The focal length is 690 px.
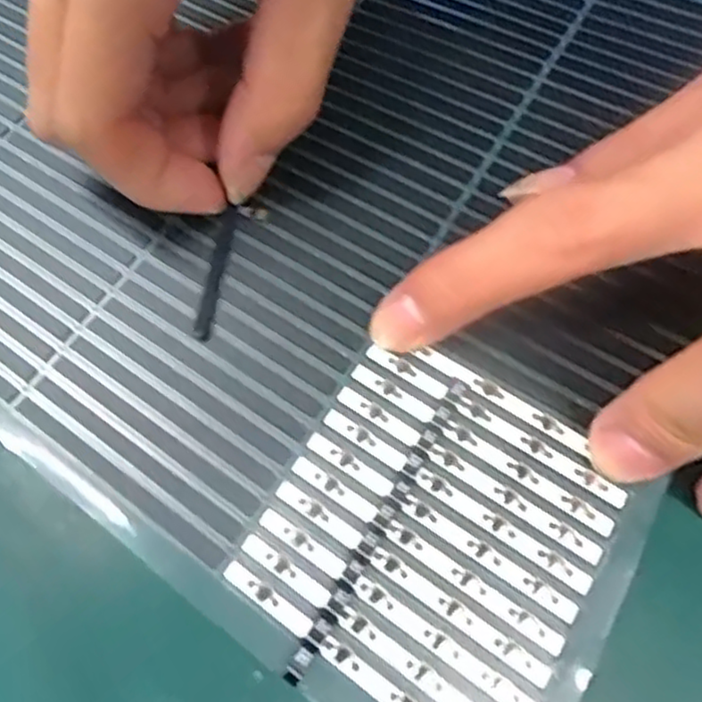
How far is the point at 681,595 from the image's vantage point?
16.0cm

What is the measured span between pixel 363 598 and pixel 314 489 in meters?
0.023

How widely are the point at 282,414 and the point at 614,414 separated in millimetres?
70

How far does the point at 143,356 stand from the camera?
16.8 cm

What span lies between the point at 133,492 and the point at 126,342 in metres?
0.036

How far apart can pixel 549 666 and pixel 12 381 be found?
0.131 meters

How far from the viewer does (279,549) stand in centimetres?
15.4

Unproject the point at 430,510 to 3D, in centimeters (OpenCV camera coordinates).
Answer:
(1.5, 3.3, 16.0)

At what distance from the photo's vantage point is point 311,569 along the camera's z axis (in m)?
0.153

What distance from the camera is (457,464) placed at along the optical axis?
0.164m

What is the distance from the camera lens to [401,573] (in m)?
0.155

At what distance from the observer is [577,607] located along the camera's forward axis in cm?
15.5

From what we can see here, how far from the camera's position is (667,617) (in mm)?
158

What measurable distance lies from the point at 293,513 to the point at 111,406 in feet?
0.164

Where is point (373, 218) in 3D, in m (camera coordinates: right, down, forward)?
(0.005, -0.037, 0.190)

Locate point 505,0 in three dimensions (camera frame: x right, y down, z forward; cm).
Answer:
(5.0, -11.5, 22.2)

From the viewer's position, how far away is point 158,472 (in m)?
0.160

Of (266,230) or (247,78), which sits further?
(266,230)

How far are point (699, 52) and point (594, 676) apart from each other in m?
0.176

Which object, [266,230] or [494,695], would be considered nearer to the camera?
[494,695]
